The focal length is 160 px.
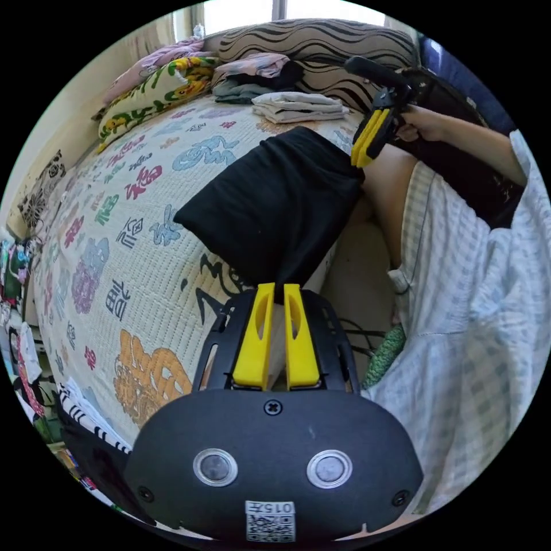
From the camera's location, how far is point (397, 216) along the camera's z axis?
22.7 centimetres

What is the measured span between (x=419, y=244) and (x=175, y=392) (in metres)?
0.421

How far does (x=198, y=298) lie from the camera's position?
8.12 inches

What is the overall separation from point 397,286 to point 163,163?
57.7cm

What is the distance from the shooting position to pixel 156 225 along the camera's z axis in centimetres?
23.2

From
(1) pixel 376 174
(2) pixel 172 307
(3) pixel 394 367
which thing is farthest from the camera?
(1) pixel 376 174

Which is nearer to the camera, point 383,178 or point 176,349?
point 176,349

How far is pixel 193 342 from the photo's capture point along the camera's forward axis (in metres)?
0.192

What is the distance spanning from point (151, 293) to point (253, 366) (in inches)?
9.15

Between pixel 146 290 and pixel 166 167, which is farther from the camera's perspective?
pixel 166 167

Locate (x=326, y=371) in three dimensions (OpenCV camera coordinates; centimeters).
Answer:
(2.2, 3.9, 6.2)

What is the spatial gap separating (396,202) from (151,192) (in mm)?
493

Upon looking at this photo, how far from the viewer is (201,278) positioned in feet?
0.698

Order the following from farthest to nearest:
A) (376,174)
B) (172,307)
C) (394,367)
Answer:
(376,174), (172,307), (394,367)

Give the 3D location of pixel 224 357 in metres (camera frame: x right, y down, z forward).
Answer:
(-0.025, 0.036, 0.068)

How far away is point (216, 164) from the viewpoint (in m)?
0.272

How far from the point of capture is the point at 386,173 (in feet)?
0.769

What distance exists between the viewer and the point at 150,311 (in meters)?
0.199

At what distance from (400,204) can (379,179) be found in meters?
0.079

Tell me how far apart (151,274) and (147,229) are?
3.73 inches

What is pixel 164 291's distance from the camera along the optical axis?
0.679 ft

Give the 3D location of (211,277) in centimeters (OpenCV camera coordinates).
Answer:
(-9.1, -0.5, 21.4)

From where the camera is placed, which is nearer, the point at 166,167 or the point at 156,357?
the point at 156,357
